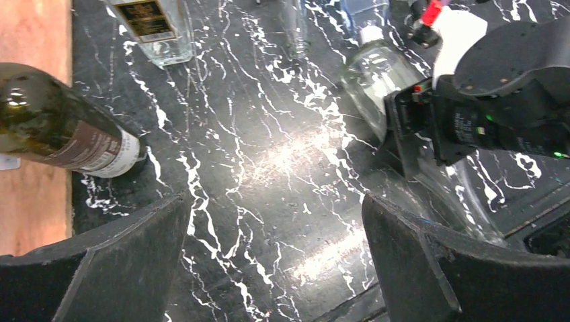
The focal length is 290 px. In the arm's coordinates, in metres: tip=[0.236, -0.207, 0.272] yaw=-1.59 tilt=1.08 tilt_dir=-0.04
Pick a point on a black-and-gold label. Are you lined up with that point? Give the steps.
Black-and-gold label: at (143, 13)
Going straight down, the gripper lands at: (268, 214)
Offset right in the picture ≈ -0.142 m
Offset up in the picture ≈ 0.213 m
Picture right, in the arm's axes = (cos(yaw), sin(yaw)) = (cos(-1.59), sin(-1.59)) = (-0.019, -1.000)
Picture up, in the arm's axes = (-sin(yaw), cos(yaw)) = (1.000, -0.019)
Move = offset right · picture right + offset up · picture up = -0.142 · (-0.019, -1.000) + 0.213 · (1.000, -0.019) = (0.216, 0.138) m
Target = tip + move = (0.236, -0.207) + (0.216, 0.138) = (0.452, -0.069) m
Length of the move = √(0.216² + 0.138²) = 0.256 m
Lined up (within 0.02 m)? 0.256 ≥ 0.02, so no
